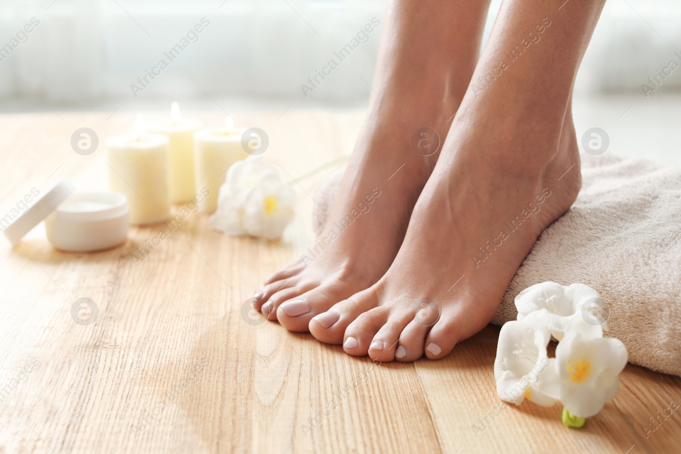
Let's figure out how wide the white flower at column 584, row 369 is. approx. 4.8 cm
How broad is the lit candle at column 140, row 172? approx. 5.1 cm
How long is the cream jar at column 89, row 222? approx. 6.7 cm
